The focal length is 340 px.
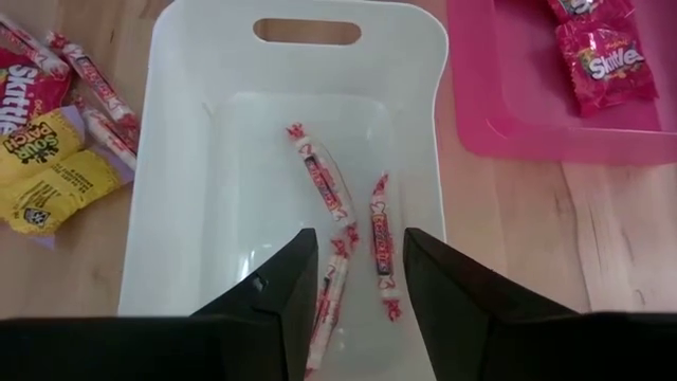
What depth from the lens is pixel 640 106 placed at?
27.0cm

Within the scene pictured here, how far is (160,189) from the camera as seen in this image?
0.15 meters

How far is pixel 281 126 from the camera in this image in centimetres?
22.9

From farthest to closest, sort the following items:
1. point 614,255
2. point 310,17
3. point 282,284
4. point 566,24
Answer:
point 566,24 > point 614,255 > point 310,17 > point 282,284

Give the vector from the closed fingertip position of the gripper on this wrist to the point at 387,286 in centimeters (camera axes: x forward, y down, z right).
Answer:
(9.1, 3.8, 1.9)

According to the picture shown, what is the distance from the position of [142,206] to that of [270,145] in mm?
102

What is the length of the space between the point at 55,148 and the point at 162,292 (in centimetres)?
11.5

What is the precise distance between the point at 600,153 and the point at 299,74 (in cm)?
20.5

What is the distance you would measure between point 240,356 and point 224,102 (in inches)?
8.28

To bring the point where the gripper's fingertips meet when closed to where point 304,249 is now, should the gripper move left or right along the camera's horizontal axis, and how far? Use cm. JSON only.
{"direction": "left", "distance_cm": 1.9}

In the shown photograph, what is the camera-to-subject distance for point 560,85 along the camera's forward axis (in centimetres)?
26.8

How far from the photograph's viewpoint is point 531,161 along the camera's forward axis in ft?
0.81

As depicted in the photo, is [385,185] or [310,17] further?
[385,185]

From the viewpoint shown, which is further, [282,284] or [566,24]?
[566,24]

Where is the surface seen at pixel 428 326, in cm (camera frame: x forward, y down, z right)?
(8.6, 3.5, 2.3)

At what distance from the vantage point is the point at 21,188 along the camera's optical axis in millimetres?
180

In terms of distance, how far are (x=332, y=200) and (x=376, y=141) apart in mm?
53

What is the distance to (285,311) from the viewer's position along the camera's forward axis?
6.1 centimetres

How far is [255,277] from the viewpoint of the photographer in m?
0.07

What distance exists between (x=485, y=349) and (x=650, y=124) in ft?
1.01

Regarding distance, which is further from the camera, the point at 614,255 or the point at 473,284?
the point at 614,255

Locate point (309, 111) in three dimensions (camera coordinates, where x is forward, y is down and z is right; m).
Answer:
(0.233, -0.053, -0.019)

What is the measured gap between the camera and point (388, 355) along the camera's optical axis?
19.8 centimetres

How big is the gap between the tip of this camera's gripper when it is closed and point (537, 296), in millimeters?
53

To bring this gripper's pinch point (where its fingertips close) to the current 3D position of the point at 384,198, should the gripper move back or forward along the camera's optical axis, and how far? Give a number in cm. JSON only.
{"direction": "forward", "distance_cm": 10.4}

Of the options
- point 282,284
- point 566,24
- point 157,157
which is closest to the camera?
point 282,284

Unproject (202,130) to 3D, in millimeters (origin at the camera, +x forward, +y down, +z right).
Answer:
(212, -36, -83)
